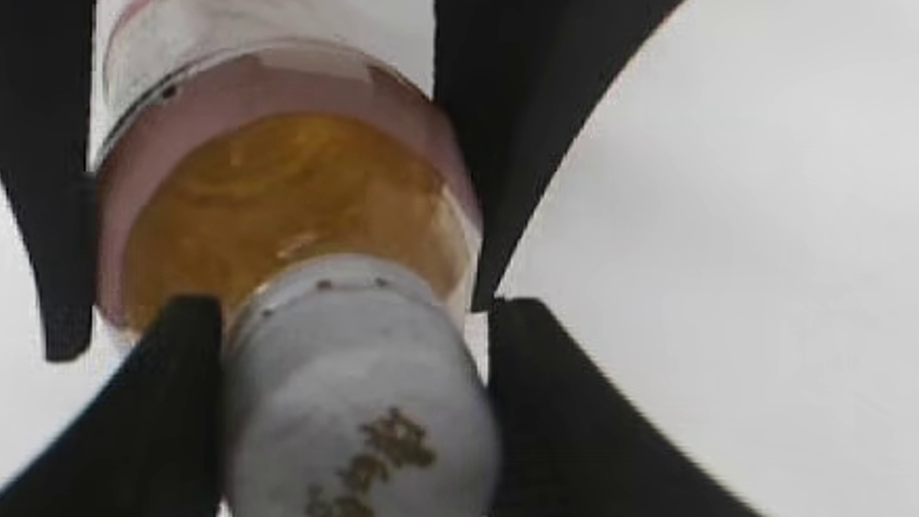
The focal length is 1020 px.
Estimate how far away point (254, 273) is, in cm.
13.6
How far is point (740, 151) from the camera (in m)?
0.36
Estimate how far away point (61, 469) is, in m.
0.08
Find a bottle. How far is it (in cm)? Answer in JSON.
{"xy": [283, 178], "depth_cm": 13.9}
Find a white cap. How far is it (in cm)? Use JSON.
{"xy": [361, 436], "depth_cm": 10.1}
